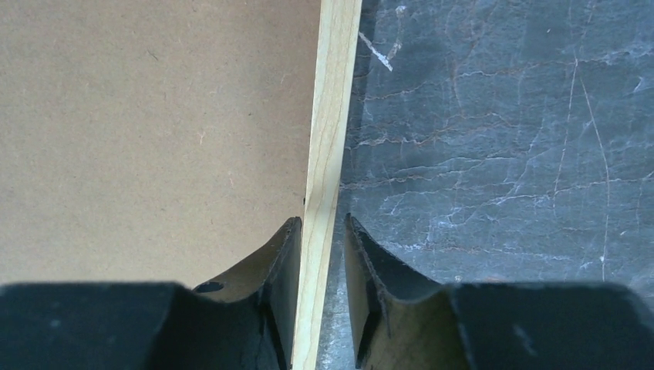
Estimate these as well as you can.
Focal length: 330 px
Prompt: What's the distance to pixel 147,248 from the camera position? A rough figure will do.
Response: I'd say 8 inches.

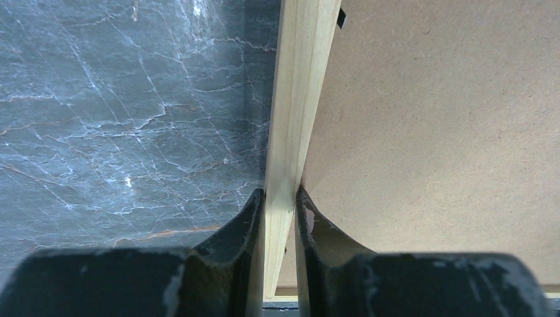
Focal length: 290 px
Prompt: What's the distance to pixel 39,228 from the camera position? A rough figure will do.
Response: I'd say 7 inches.

